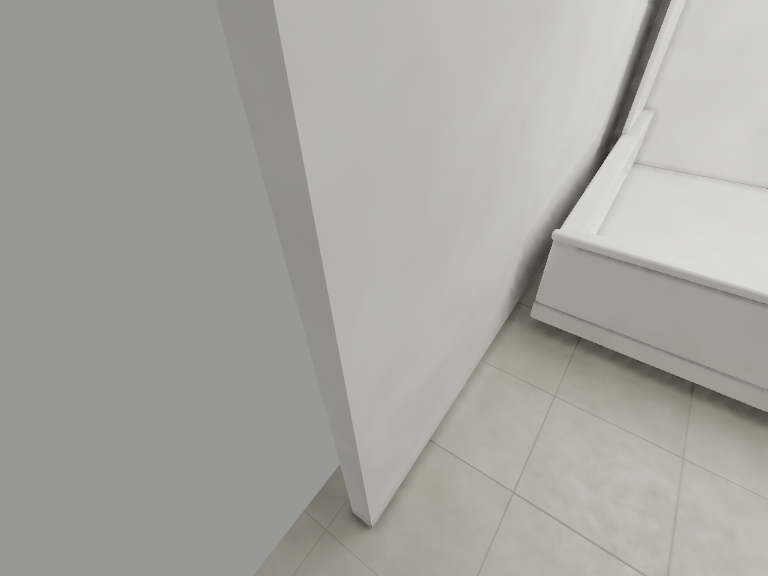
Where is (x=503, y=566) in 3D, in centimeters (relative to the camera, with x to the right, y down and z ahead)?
(35.8, 83.4, 112.7)

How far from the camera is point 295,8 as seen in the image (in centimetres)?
33.2

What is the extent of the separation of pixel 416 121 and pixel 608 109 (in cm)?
211.3

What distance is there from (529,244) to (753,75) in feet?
6.039

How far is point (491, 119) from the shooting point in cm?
78.6

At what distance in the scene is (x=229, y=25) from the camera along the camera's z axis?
35.7 centimetres

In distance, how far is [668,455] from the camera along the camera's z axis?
135.0cm

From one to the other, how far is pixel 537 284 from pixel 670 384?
29.03 inches

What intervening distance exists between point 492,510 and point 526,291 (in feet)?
3.717

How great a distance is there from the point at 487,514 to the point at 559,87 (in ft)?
4.452

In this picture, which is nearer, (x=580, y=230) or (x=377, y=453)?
(x=377, y=453)

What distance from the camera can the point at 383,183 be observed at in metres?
0.545

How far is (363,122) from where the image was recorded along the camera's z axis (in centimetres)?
46.1

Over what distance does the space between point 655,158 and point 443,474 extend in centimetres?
263.1

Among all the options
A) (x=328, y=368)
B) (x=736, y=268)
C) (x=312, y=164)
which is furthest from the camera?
(x=736, y=268)

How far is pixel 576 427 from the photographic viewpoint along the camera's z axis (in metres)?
1.441

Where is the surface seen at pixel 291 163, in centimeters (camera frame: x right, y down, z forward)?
(-10.3, -13.8, 41.8)

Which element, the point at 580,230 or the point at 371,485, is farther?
the point at 580,230

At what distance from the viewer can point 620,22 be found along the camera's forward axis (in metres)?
1.506

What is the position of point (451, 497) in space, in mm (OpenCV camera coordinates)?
(229, 710, 1275)

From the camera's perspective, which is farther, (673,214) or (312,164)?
(673,214)

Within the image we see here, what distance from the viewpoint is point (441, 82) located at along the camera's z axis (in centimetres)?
57.3

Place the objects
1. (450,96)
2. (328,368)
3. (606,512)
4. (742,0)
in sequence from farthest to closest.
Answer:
(742,0), (606,512), (328,368), (450,96)
